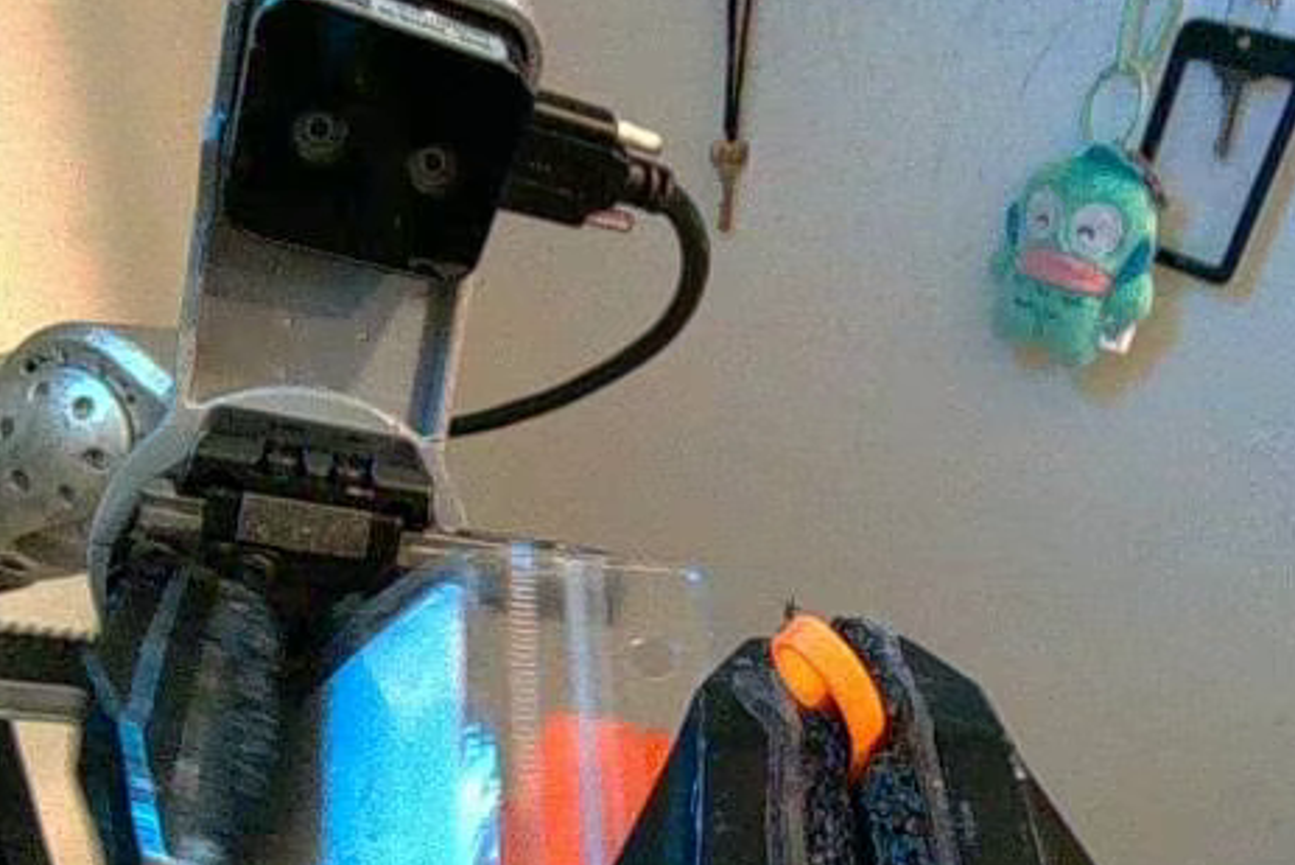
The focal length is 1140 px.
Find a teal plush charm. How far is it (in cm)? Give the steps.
Position in the image: (1078, 261)
Edge pixels: (1066, 362), (1083, 150)
Size in the image = √((1083 − 1066)² + (362 − 150)²) = 213 px
Actual size ≈ 9.6 cm
Depth = focal length × actual size / size in the image = 1140 × 9.6 / 213 = 51.4 cm
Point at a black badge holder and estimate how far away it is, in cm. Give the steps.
Position in the image: (1246, 60)
Edge pixels: (1147, 125), (1277, 168)
Size in the image = √((1277 − 1147)² + (168 − 125)²) = 137 px
Actual size ≈ 5.7 cm
Depth = focal length × actual size / size in the image = 1140 × 5.7 / 137 = 47.4 cm
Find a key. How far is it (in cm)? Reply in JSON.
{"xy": [728, 152], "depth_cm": 61.7}
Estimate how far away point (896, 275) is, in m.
0.59
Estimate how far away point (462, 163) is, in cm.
16.9
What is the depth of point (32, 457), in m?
0.24
